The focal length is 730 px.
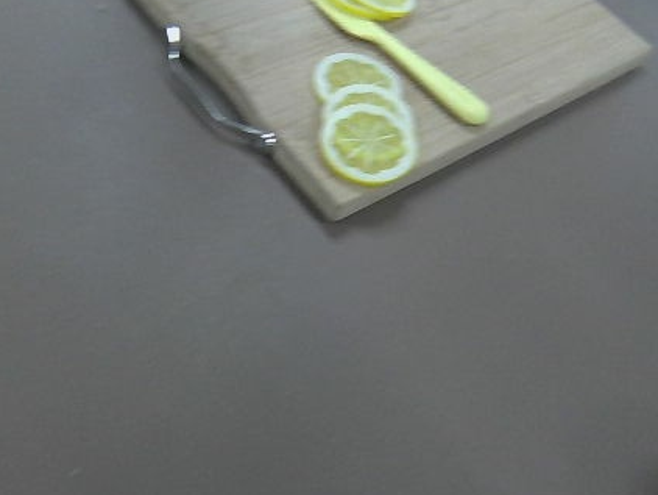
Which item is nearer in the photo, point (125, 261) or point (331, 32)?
point (125, 261)

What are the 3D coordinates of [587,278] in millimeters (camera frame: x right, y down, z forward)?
(157, 19, 440)

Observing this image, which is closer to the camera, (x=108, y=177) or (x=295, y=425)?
(x=295, y=425)

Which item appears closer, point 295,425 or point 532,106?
point 295,425

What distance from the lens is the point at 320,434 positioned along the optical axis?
1.124 ft

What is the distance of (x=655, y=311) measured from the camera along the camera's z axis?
0.44 m

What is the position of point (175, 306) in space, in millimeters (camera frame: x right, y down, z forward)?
(-78, 30, 369)

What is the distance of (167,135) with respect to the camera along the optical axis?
439 mm

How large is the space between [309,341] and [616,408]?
0.17 metres

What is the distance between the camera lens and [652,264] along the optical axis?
1.507 feet

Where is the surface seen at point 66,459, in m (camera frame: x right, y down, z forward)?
(-0.114, 0.092, 0.311)

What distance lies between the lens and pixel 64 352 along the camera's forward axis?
341mm

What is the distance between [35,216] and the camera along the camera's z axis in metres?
0.38

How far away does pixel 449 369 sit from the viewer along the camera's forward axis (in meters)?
0.38

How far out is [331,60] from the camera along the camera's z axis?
18.84 inches

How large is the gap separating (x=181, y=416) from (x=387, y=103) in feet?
0.77

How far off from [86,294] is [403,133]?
8.15 inches

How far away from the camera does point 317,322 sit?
381 millimetres

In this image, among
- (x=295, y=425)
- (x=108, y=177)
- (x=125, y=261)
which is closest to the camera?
(x=295, y=425)

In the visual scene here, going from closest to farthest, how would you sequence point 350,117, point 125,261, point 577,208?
1. point 125,261
2. point 350,117
3. point 577,208

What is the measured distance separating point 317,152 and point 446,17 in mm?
184

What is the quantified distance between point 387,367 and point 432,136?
0.16 meters

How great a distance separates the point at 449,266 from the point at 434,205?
0.151ft
